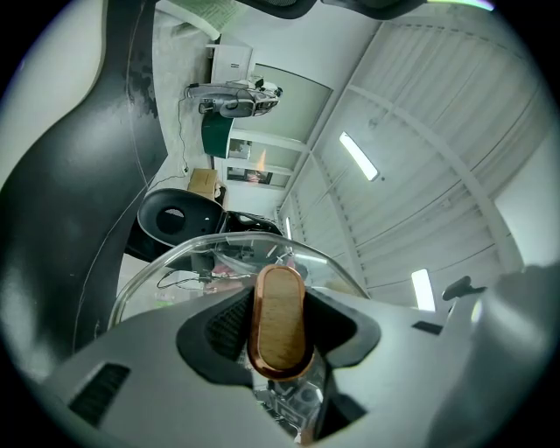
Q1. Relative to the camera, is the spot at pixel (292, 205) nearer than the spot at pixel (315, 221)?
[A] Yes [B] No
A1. [B]

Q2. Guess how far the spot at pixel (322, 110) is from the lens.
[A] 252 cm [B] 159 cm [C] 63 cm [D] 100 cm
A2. [A]

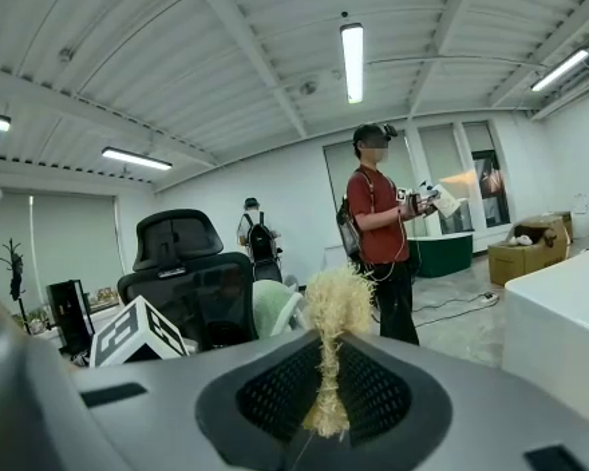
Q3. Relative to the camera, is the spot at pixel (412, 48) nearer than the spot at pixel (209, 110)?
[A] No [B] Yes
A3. [B]

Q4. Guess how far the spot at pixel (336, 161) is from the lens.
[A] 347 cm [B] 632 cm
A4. [A]

